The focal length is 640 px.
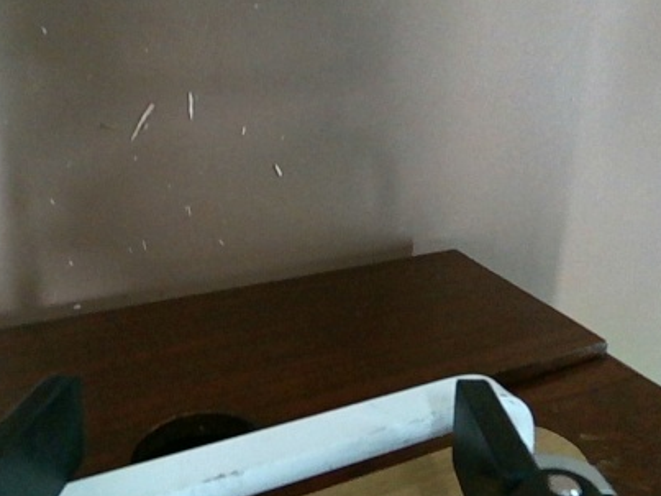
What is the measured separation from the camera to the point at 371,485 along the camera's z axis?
0.581 ft

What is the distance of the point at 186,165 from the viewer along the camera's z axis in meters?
0.270

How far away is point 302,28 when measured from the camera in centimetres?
27.1

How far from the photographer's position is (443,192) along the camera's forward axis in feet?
1.103

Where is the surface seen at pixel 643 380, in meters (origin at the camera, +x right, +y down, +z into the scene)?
(0.114, 0.048, 0.243)

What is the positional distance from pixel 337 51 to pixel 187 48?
0.224 feet

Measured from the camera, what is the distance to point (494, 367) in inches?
9.67

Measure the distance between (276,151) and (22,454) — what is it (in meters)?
0.193

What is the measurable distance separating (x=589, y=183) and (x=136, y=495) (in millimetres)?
322

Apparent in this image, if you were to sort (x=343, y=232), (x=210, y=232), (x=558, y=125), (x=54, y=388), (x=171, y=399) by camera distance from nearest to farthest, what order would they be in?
(x=54, y=388)
(x=171, y=399)
(x=210, y=232)
(x=343, y=232)
(x=558, y=125)

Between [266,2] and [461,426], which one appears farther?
[266,2]

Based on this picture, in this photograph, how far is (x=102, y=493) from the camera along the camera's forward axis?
0.458 feet

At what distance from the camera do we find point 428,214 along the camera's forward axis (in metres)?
0.337

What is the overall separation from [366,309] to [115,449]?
0.403 ft

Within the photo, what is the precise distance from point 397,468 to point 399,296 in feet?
0.380

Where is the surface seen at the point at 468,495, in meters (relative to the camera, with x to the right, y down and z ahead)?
(0.028, 0.050, 0.135)

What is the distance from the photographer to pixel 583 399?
23.3 centimetres

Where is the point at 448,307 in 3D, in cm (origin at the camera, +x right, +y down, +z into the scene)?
(5.1, 2.6, 28.5)

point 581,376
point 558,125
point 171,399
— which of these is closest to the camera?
point 171,399

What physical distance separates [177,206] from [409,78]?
12.5 centimetres

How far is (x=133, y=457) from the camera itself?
0.634ft

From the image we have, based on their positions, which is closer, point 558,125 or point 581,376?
point 581,376

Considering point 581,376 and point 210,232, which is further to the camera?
point 210,232
